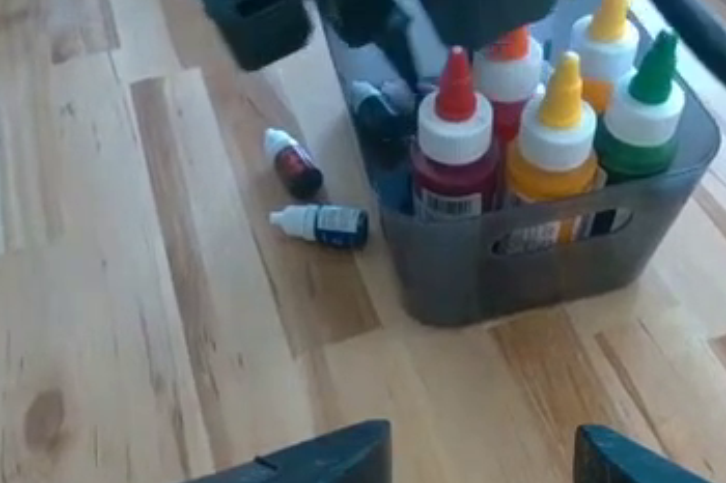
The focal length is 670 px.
Compute the distance between the fingertips and the grey bin at (550, 222). A rough figure will do. Tell me briefly.
Something like 6 inches.
